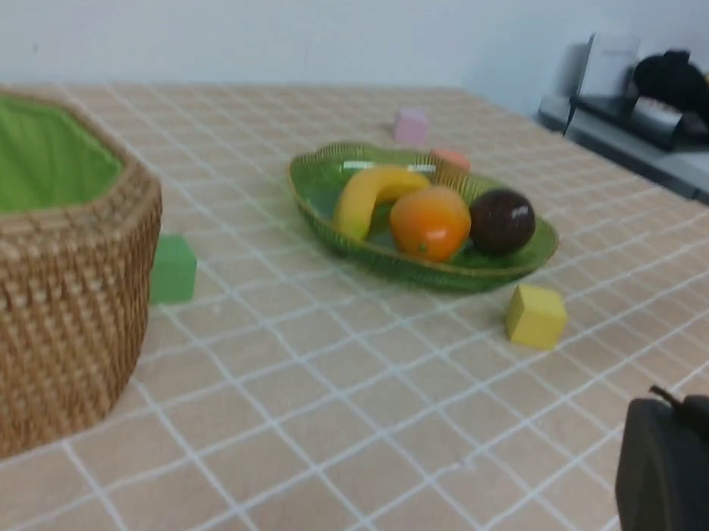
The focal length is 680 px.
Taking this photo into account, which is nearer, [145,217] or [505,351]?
[145,217]

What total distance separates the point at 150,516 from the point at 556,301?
0.334m

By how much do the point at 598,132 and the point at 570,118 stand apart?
2.71 inches

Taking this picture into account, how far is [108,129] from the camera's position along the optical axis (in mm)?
690

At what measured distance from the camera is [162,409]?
0.379 meters

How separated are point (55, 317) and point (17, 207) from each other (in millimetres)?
141

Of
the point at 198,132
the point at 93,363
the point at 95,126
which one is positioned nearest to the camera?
the point at 93,363

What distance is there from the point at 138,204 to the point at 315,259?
242 millimetres

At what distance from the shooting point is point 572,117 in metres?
1.383

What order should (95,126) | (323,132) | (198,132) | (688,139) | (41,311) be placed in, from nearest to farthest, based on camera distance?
(41,311)
(95,126)
(198,132)
(323,132)
(688,139)

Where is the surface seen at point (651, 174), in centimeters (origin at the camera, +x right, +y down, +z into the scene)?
(59.8, -18.4, 134.7)

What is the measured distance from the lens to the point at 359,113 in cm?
93.9

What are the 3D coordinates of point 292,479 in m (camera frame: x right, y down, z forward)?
(-0.032, 0.111, 0.357)

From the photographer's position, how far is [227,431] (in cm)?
37.6

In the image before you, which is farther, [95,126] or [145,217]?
[95,126]

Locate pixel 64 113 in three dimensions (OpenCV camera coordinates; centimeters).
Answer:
(-15.7, -8.3, 38.8)

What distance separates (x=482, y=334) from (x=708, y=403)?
1.382 ft

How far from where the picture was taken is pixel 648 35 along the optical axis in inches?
61.17

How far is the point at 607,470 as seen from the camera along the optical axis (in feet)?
1.379

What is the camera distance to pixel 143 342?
1.390 feet

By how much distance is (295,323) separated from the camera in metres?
0.479

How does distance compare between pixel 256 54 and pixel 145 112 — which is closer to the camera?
pixel 145 112

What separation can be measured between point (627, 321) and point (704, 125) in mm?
1022
